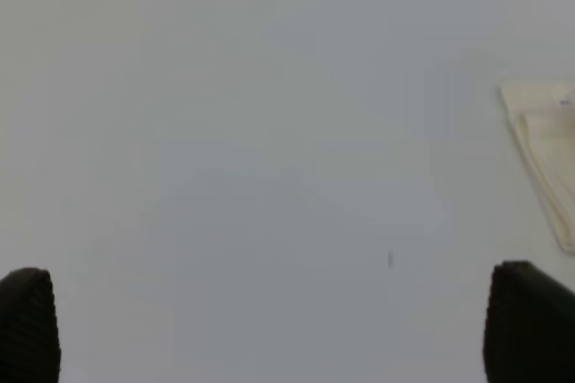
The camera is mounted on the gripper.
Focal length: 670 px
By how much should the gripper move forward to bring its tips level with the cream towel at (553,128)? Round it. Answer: 12 inches
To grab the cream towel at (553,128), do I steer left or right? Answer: right
